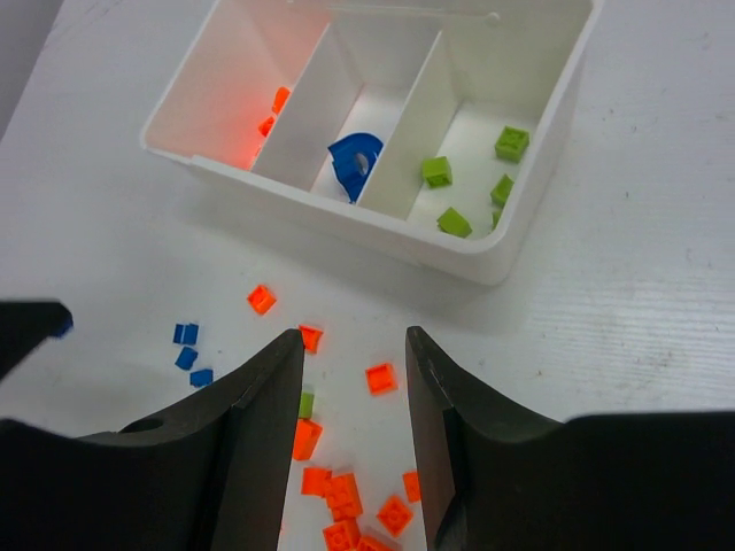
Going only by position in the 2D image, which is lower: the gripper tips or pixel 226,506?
In the 2D image, pixel 226,506 appears lower than the gripper tips.
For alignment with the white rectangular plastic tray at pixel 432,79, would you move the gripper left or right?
The side of the gripper that the white rectangular plastic tray at pixel 432,79 is on is the right.
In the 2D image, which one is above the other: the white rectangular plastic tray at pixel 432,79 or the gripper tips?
In the 2D image, the white rectangular plastic tray at pixel 432,79 is above the gripper tips.
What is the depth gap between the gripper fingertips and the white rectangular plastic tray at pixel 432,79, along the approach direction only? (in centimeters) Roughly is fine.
The approach-axis offset between the TCP and the white rectangular plastic tray at pixel 432,79 is 19 cm.
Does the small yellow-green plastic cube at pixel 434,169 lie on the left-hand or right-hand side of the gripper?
Compared with the jaws, the small yellow-green plastic cube at pixel 434,169 is off to the right.
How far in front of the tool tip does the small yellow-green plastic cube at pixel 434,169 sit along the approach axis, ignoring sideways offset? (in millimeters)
The approach-axis offset between the TCP and the small yellow-green plastic cube at pixel 434,169 is 163 mm.
